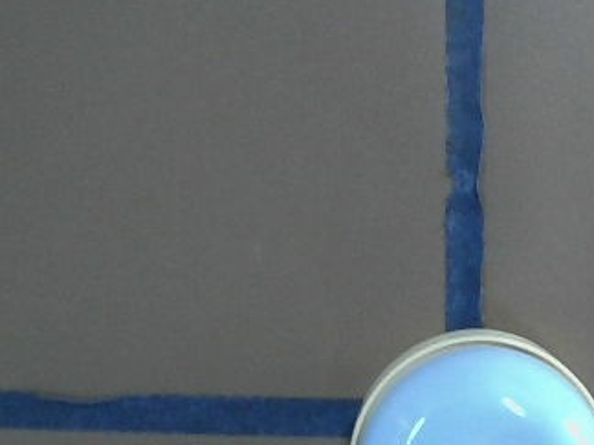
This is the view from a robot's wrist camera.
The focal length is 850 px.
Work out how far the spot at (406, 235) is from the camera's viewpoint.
0.222 m
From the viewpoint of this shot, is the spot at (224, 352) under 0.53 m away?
Yes
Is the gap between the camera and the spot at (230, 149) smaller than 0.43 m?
Yes
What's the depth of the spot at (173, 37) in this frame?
0.232 m
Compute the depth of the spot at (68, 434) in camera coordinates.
0.230 m
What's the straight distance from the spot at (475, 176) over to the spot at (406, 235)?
0.024 m
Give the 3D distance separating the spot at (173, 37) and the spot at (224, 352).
0.085 m
